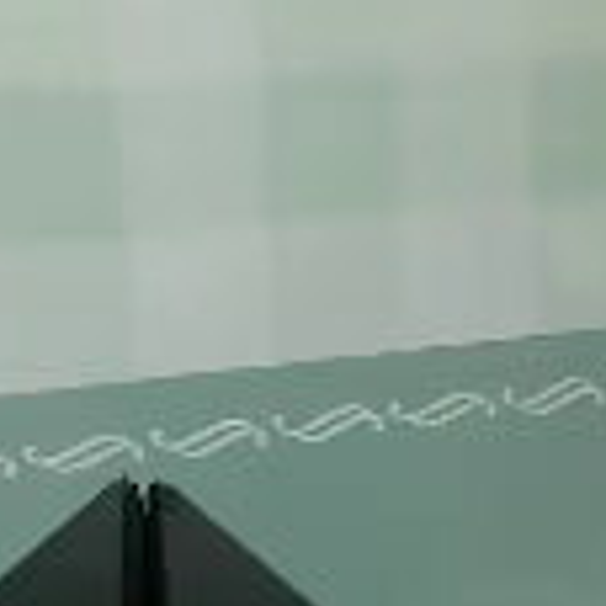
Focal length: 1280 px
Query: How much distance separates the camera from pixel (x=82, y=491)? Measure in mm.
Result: 338 mm
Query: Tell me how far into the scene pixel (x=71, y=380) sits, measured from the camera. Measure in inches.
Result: 13.1 in
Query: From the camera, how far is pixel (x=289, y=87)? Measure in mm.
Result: 344 mm
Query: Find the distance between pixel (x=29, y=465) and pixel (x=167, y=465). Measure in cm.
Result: 3.8 cm
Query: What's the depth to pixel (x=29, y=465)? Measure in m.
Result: 0.332 m
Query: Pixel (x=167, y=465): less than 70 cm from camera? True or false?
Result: True
